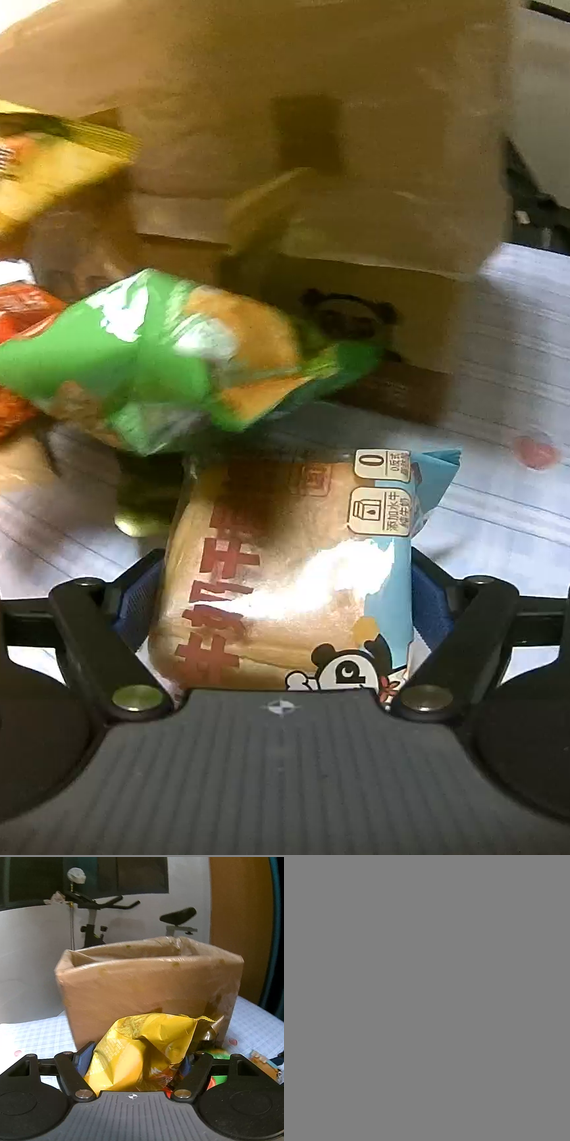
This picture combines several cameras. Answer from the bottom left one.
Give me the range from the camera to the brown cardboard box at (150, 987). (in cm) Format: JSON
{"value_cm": 21.5}
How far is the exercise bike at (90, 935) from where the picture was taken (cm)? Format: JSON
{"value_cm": 117.2}
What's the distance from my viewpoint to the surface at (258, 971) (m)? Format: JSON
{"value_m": 0.670}
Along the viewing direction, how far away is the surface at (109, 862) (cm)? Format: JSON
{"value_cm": 122.1}
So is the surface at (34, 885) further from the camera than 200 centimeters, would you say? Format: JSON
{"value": false}
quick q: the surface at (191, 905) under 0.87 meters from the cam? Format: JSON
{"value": false}
